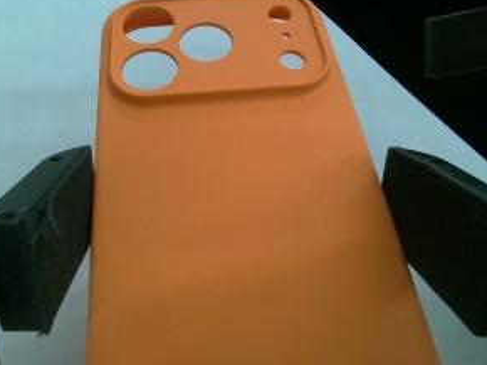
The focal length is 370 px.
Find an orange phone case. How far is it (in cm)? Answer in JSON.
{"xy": [251, 273], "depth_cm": 7.5}
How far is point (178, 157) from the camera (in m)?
0.087
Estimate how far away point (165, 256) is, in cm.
7.7
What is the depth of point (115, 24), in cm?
10.7
